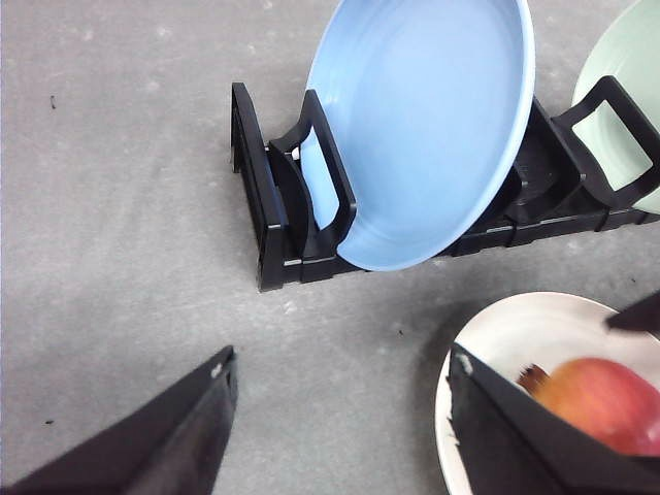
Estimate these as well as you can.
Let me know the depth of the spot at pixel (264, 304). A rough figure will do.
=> 324 mm
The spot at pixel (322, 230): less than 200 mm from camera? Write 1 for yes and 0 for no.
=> 0
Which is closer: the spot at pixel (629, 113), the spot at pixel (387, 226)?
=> The spot at pixel (387, 226)
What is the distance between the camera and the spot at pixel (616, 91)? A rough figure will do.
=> 404 mm
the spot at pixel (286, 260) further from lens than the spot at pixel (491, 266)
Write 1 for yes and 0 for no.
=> 0
